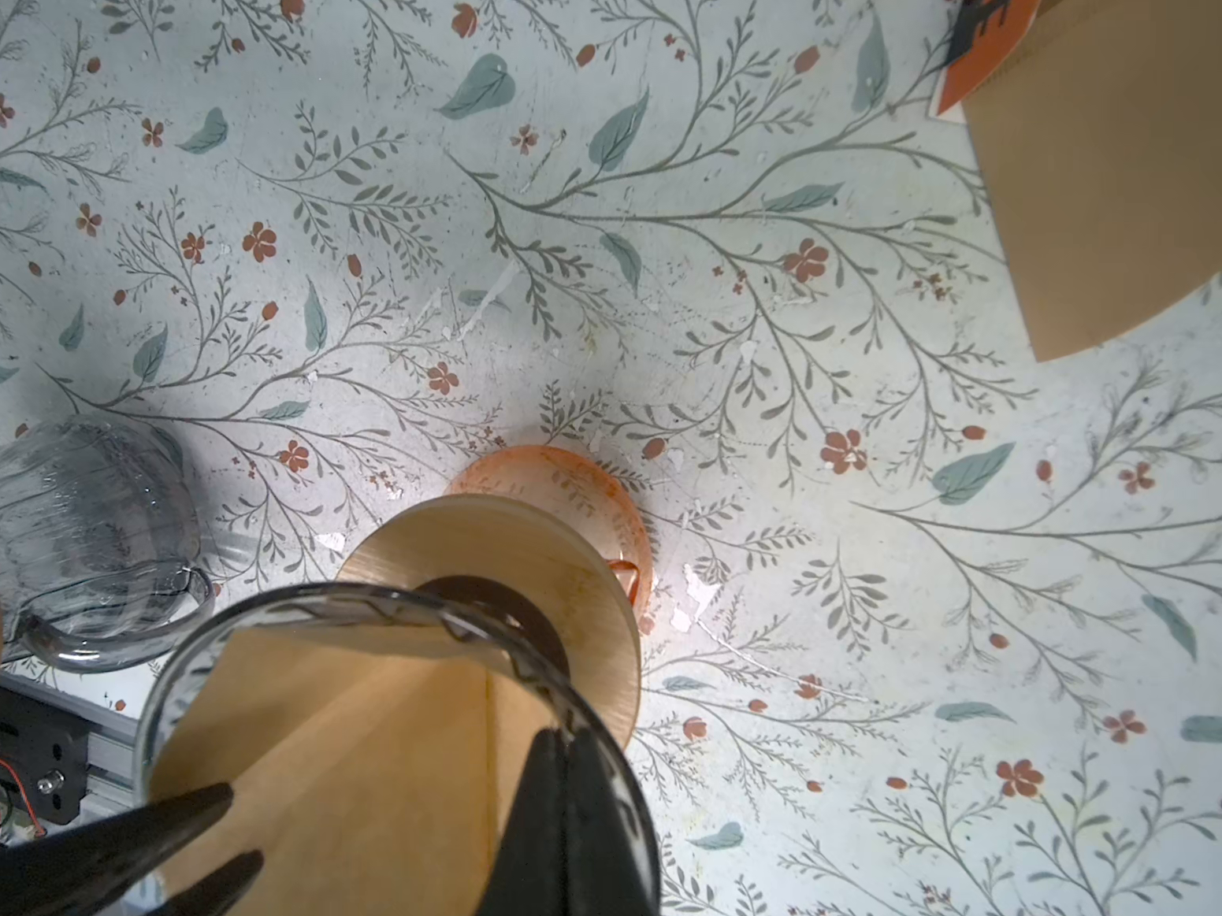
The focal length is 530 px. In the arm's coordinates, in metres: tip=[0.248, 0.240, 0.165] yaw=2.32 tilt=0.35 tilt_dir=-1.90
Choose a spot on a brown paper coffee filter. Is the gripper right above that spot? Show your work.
Brown paper coffee filter: at (1158, 118)
Spot straight below the gripper: (596, 612)
Offset right in the picture ≈ 0.156 m
Offset up in the picture ≈ 0.129 m
Picture right, in the arm's axes = (cos(yaw), sin(yaw)) = (cos(2.32), sin(2.32)) = (-0.681, 0.732)
Picture up, in the arm's axes = (-sin(yaw), cos(yaw)) = (-0.732, -0.681)
Move = offset right * picture right + offset up * picture up = 0.156 * (-0.681, 0.732) + 0.129 * (-0.732, -0.681) = (-0.201, 0.026) m
Target = tip + move = (0.248, 0.240) + (-0.201, 0.026) = (0.047, 0.266) m
Distance to move = sqrt((-0.201)^2 + 0.026^2) = 0.203 m
Lined up (within 0.02 m)? 0.203 >= 0.02, so no
